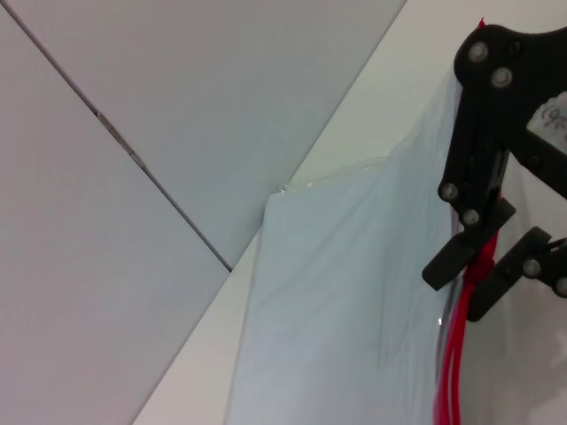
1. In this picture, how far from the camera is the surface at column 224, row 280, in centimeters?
45.9 centimeters
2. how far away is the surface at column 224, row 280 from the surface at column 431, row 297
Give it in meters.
0.191 meters
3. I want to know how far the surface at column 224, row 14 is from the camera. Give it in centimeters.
42.9 centimeters
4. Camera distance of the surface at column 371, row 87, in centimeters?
55.9 centimeters
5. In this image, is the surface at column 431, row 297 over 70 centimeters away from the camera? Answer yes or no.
no
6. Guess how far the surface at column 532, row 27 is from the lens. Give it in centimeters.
49.6 centimeters
